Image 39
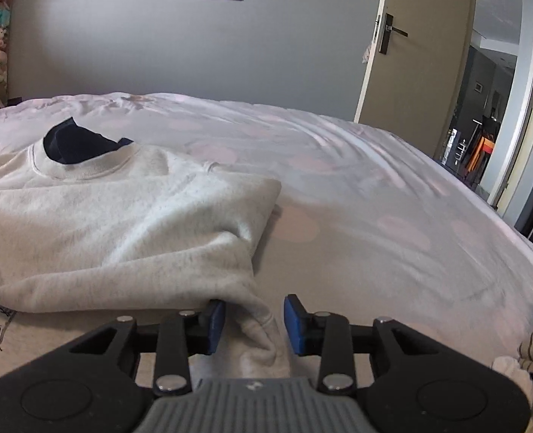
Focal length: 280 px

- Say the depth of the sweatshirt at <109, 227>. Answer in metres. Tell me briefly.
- Approximately 0.205 meters.
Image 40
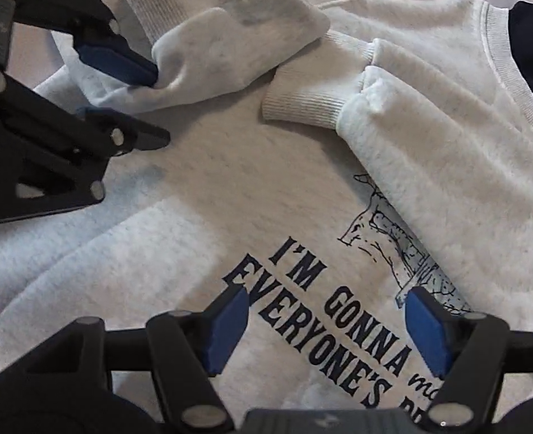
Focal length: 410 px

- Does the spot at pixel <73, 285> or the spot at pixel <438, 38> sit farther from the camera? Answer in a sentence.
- The spot at pixel <438, 38> sits farther back.
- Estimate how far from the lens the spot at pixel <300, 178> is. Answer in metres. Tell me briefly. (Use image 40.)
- Somewhere near 0.249 meters.
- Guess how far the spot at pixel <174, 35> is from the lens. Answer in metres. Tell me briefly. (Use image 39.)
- Maybe 1.311 meters.
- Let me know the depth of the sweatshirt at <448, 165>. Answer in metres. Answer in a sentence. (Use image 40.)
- That's 0.251 meters.
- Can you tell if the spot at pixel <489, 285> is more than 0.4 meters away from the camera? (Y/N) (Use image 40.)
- N.
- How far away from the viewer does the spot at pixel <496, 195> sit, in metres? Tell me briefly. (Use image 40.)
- 0.261 meters, roughly.
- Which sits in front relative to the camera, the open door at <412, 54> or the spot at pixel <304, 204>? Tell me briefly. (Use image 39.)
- The spot at pixel <304, 204>, by the look of it.
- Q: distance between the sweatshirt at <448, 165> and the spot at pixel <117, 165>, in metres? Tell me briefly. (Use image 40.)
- Around 0.203 meters.
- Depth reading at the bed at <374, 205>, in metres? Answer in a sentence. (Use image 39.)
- I'd estimate 0.358 meters.
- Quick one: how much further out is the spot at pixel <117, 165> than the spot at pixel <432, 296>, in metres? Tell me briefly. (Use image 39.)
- Looks like 0.079 meters.
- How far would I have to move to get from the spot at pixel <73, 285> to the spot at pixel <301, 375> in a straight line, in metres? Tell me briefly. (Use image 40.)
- Somewhere around 0.130 meters.
